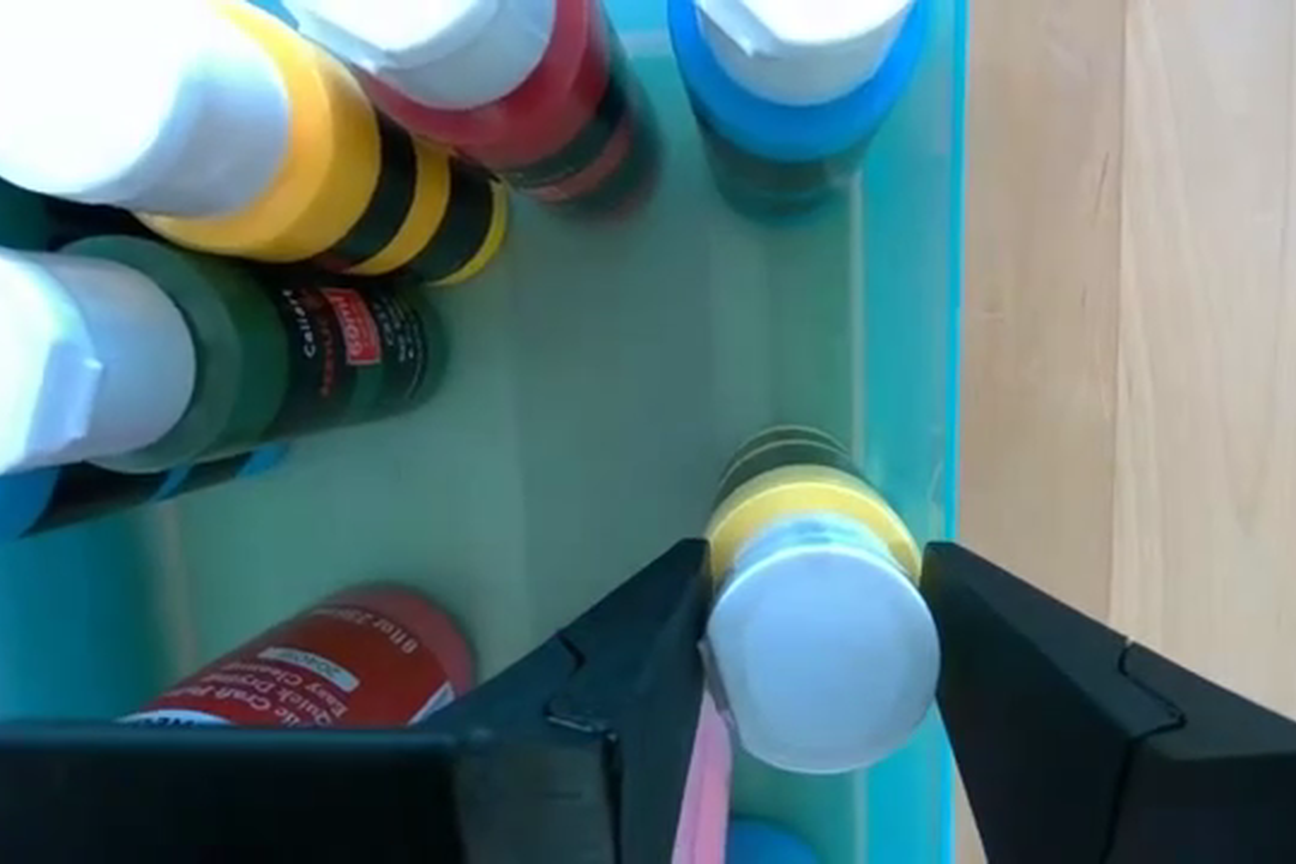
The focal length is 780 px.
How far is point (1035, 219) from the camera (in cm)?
17.3
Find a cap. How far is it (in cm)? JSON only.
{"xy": [454, 51], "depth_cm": 8.0}
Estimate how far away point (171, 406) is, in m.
0.099
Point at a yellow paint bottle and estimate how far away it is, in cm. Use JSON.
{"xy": [822, 632], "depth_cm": 8.6}
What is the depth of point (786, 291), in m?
0.176
